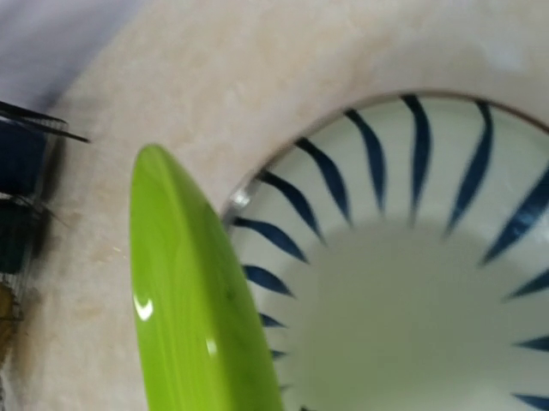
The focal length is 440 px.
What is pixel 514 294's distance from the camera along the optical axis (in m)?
0.132

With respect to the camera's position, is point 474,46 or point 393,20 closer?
point 474,46

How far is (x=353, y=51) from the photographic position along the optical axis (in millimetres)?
236

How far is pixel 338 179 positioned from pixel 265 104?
0.104 metres

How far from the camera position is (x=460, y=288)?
14.7 centimetres

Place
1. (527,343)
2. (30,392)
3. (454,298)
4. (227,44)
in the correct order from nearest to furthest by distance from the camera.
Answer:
(527,343) → (454,298) → (227,44) → (30,392)

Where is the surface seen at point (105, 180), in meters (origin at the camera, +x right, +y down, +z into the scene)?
(-0.164, -0.026, 0.419)

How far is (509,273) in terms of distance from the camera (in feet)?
0.440

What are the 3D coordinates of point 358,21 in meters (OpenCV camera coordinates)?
(0.050, -0.106, 0.238)

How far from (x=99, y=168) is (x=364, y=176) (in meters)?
0.331

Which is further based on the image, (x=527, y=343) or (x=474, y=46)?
(x=474, y=46)

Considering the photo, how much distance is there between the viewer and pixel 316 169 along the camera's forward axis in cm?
20.3

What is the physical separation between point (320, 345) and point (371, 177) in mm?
76

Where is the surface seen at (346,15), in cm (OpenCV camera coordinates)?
(4.5, -11.3, 24.5)

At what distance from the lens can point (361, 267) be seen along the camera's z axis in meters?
0.180

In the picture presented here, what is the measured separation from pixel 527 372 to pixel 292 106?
19.0 centimetres

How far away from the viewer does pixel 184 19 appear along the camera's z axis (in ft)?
1.248

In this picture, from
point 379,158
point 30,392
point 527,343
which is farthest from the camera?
point 30,392

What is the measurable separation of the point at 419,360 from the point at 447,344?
1.3cm

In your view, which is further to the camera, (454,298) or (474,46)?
(474,46)

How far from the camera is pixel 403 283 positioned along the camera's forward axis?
0.538 ft

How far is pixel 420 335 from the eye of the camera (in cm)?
15.4

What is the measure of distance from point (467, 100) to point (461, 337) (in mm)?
83
